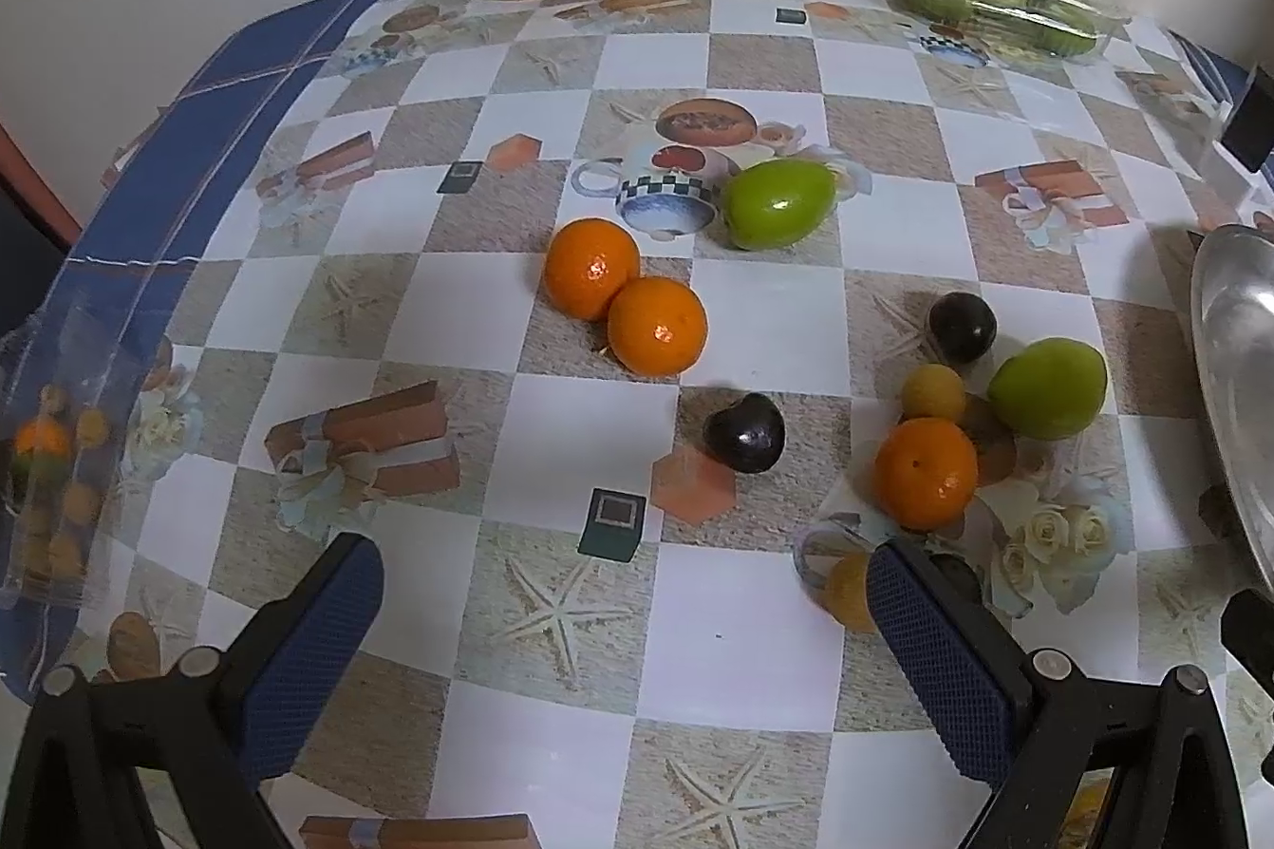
Question: Were the green fruit at [1049, 389] and the dark fruit at [743, 437] swapped, would the camera then see the dark fruit at [743, 437] to the right or left of the green fruit at [1049, 389]?
Answer: Right.

Question: If this photo were mirrored by mistake, on which side of the green fruit at [1049, 389] would the dark fruit at [743, 437] appear, right or left?
Answer: Right.

